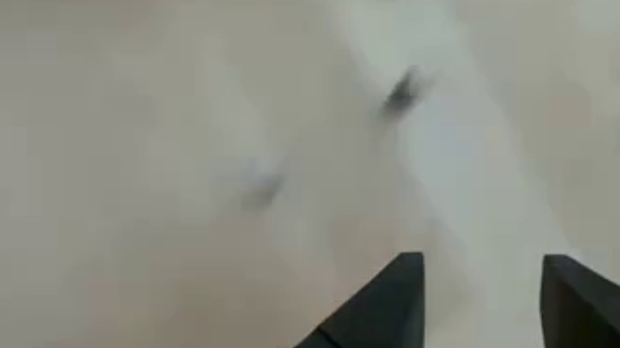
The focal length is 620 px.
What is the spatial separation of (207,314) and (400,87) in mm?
118

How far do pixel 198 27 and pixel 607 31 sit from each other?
0.587 feet

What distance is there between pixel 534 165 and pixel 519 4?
0.238ft

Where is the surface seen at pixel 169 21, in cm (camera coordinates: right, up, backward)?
(-5.4, 6.0, -25.8)

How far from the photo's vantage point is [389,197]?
25.5 cm

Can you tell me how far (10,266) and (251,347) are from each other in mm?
91

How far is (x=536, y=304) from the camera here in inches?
9.92

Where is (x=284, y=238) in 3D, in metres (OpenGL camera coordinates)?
(-0.009, -0.025, -0.251)

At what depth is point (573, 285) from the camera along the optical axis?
0.087m

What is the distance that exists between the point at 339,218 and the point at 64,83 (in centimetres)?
11.6

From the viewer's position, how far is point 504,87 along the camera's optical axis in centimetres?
26.1

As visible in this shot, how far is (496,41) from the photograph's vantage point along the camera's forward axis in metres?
0.263

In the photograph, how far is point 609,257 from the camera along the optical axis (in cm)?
25.5

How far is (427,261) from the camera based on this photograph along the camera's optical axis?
0.252m

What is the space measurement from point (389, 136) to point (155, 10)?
10.4 cm

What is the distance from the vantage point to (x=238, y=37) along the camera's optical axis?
0.848 ft

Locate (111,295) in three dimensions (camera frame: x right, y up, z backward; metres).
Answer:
(-0.071, -0.045, -0.247)

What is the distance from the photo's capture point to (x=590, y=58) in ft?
0.866
